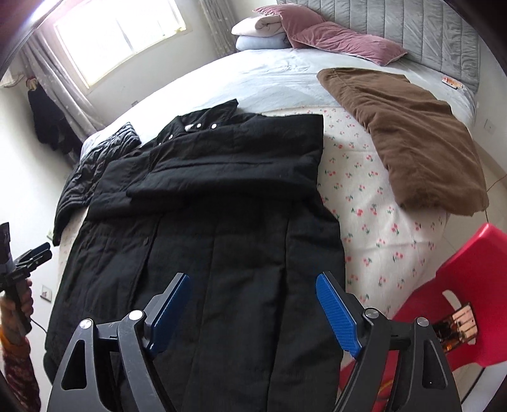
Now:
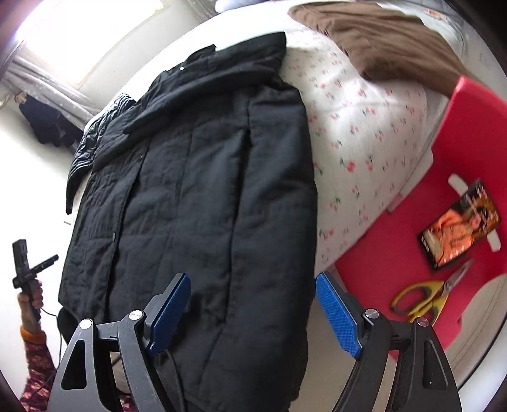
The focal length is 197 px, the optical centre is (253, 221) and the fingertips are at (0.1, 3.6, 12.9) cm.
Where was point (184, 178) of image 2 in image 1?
[207, 299]
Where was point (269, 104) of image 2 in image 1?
[310, 242]
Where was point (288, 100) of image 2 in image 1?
[330, 240]
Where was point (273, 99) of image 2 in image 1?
[314, 235]
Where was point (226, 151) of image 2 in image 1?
[258, 288]
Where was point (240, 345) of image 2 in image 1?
out of view
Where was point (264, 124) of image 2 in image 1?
[303, 272]
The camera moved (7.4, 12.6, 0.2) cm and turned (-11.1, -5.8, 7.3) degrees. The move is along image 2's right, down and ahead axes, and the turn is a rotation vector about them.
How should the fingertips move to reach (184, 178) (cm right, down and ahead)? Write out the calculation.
In image 1: (207, 299)
Lens distortion: too large to triangulate
Estimated depth ≈ 26.9 cm
Right of the camera ≈ -10.0 cm
Down from the camera ≈ -6.3 cm
From the fingertips = (right, down, depth) - fingertips = (-10.0, -6.3, 26.9) - (0.1, 3.6, 12.9) = (-10.1, -9.9, 14.0) cm
Is that point where the fingertips would close? no
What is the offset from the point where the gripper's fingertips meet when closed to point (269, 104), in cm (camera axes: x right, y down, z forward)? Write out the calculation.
In image 1: (310, 242)
Lens distortion: too large to triangulate
Estimated depth ≈ 22.8 cm
Right of the camera ≈ 2.2 cm
Down from the camera ≈ -15.6 cm
From the fingertips = (right, down, depth) - fingertips = (2.2, -15.6, 22.8) - (0.1, 3.6, 12.9) = (2.1, -19.2, 9.9) cm
Is that point where the fingertips would close? no
